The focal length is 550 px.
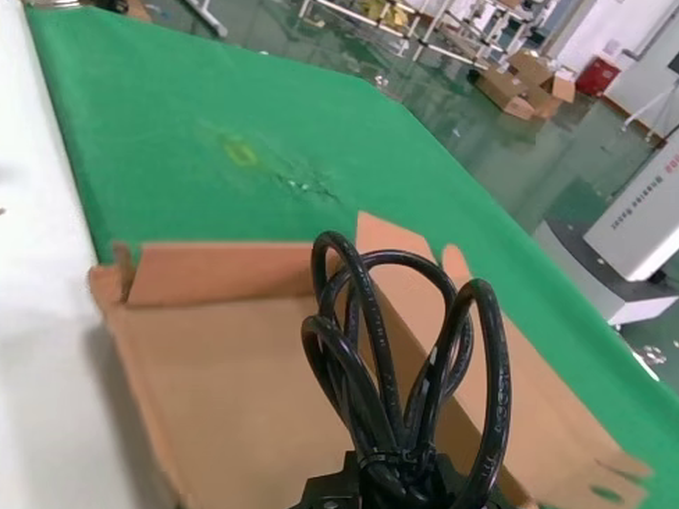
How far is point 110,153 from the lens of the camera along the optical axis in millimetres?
498

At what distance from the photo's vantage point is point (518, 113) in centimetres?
475.4

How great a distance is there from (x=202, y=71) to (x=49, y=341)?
18.60 inches

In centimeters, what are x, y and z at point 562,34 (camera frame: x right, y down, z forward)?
(244.9, -241.5, 593.2)

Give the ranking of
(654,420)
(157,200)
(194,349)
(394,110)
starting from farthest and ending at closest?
(394,110)
(654,420)
(157,200)
(194,349)

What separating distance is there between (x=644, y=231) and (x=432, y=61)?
3.113 meters

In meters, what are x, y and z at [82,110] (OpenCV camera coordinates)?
(-0.243, -0.136, 0.528)

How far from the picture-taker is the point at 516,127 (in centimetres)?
445.0

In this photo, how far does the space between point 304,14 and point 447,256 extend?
4050mm

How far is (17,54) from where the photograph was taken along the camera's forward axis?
1.855 ft

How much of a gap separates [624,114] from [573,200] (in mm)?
3619

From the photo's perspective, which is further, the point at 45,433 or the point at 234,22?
the point at 234,22

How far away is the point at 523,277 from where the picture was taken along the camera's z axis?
688mm

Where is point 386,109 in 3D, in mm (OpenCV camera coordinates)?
(79, -244, 926)

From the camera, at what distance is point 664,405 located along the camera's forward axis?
23.26 inches

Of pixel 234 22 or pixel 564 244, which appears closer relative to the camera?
pixel 564 244

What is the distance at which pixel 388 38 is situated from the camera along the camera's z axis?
4.774 m

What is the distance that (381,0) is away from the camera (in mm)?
4494

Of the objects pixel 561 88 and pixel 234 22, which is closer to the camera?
pixel 234 22

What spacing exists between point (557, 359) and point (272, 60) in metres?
0.600

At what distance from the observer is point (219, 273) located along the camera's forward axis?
392 millimetres

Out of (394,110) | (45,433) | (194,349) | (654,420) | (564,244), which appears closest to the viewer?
(45,433)

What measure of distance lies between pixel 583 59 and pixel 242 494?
6925mm
